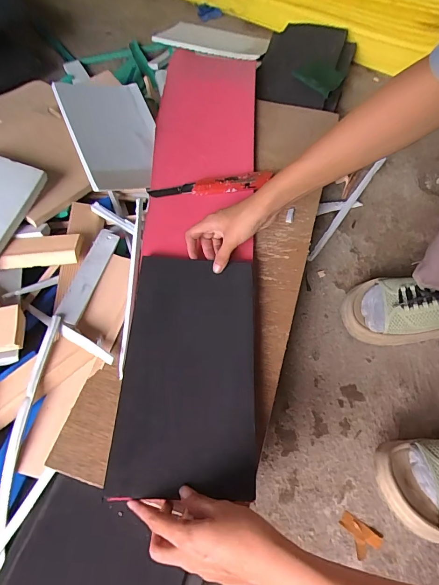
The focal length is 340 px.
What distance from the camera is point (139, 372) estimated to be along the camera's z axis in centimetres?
41.3

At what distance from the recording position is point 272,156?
2.008 ft

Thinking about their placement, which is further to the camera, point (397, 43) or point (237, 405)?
point (397, 43)

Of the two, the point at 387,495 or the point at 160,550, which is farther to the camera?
the point at 387,495

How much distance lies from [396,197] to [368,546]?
0.572 metres

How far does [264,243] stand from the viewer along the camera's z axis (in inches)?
20.63

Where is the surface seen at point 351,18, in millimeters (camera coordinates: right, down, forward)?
(326, -676, 846)

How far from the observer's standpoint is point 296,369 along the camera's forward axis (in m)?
0.498

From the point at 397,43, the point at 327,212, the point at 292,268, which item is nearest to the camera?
the point at 292,268

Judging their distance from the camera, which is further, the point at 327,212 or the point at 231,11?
the point at 231,11

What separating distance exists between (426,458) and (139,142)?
0.638 metres

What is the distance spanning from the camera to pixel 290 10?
3.031ft

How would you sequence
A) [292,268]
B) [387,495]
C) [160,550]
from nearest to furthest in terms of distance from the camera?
[160,550] < [387,495] < [292,268]

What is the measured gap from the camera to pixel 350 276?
0.578 meters

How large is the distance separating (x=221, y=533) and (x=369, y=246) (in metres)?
0.504

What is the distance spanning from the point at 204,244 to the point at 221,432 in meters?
0.249

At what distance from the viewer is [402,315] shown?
0.485 meters

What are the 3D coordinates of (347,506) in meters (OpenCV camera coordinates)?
(0.156, 0.262, 0.421)

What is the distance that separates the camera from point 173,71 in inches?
27.89

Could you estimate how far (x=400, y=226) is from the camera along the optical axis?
631 millimetres

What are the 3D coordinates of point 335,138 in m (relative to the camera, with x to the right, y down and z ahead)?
(0.120, -0.159, 0.356)

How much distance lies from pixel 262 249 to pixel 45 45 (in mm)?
848

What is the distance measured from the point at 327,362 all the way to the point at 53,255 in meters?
0.421
